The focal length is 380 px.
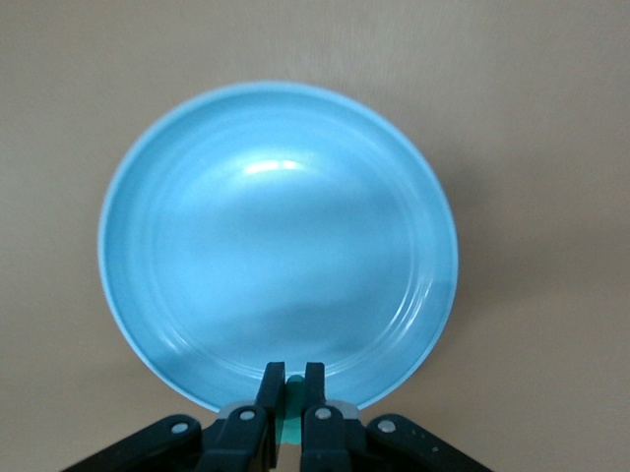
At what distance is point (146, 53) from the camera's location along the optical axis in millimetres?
207

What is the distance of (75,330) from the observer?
0.252 metres

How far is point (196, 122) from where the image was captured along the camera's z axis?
198mm

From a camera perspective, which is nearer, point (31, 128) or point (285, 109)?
point (285, 109)

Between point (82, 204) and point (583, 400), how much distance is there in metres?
0.344

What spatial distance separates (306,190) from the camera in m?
0.215

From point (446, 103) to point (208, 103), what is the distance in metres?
0.127

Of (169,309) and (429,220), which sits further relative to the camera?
(169,309)

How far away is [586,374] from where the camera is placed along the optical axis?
24.6cm

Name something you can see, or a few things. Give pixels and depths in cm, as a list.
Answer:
- teal letter [292,426]: 14.9 cm

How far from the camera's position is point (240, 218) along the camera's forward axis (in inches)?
8.69

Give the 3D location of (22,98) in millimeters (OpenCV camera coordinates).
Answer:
(-168, -81, 215)

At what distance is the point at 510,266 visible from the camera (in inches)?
9.04

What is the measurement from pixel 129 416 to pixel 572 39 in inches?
14.11

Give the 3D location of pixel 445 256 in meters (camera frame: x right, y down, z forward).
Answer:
(0.070, 0.009, 0.208)

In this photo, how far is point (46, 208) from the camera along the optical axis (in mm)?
231

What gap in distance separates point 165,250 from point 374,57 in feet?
0.525

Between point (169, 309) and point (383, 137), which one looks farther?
point (169, 309)
